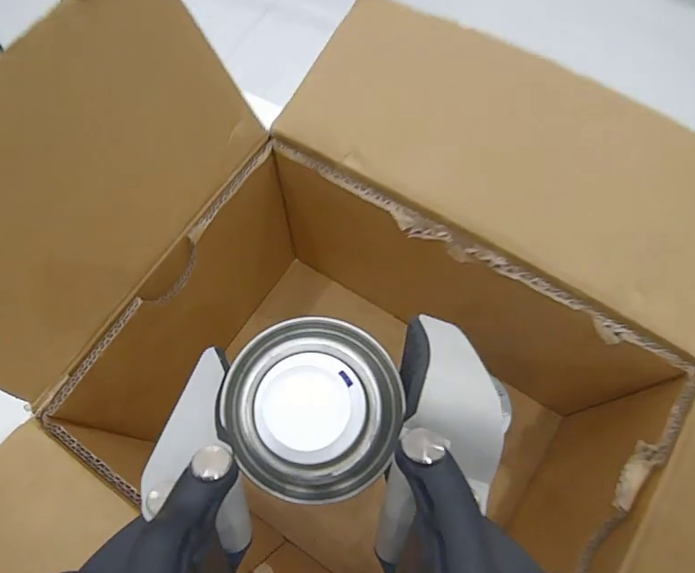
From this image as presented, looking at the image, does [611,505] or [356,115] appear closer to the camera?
[611,505]

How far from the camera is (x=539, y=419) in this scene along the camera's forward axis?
1.236 feet

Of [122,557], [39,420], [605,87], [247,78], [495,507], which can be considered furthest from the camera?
[247,78]

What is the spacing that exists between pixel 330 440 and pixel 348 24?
1.038 feet

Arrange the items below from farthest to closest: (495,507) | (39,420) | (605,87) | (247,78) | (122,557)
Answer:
(247,78), (495,507), (605,87), (39,420), (122,557)

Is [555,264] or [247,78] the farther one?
[247,78]

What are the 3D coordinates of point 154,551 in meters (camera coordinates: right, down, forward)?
(-0.032, 0.044, 0.066)

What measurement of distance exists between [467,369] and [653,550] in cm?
18.8

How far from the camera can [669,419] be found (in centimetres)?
23.5

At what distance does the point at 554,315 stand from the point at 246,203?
22.2 cm

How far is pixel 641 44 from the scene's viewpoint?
1.523 meters

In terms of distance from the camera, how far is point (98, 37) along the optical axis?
22.1cm

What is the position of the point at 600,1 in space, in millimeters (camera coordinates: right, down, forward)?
(890, -1003, 1613)

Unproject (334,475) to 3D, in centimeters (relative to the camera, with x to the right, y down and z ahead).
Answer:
(-0.4, 4.4, 9.7)

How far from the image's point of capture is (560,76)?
0.293 meters

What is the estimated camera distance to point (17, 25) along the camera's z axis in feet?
4.869

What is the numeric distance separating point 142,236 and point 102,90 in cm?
8.0

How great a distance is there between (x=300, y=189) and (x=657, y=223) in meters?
0.233

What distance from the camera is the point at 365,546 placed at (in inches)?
13.09

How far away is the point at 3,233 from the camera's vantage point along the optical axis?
20.7 cm

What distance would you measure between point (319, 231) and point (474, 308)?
14.1 cm

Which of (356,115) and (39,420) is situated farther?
(356,115)

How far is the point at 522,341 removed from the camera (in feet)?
1.075
